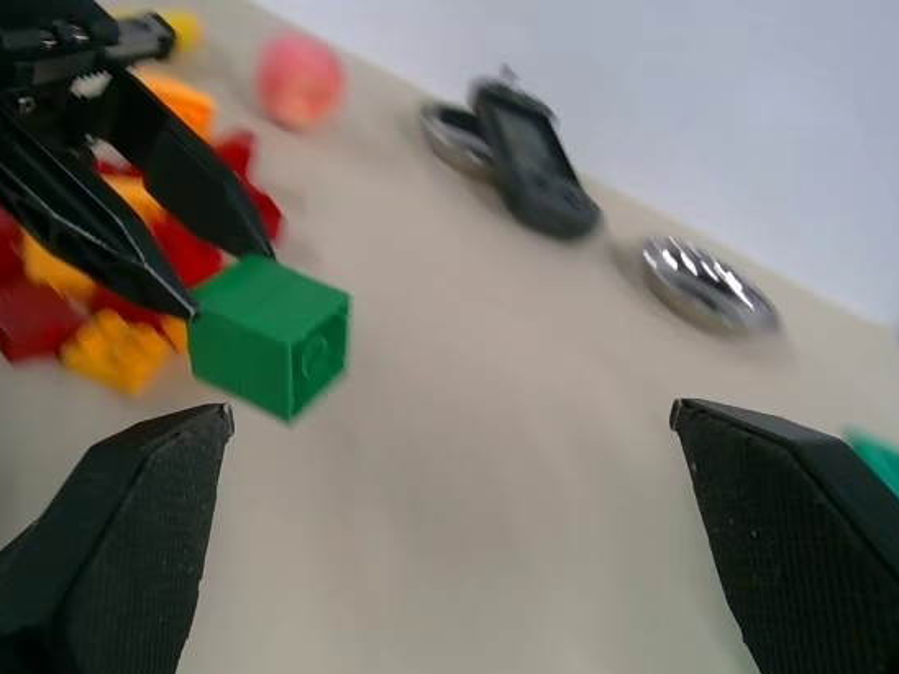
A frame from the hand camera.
Jaw opening for the green block at 271,328, in cm?
Answer: Best guess: 5.1 cm.
Give me the depth of the green block at 271,328. In cm, please.
Answer: Roughly 18.2 cm.
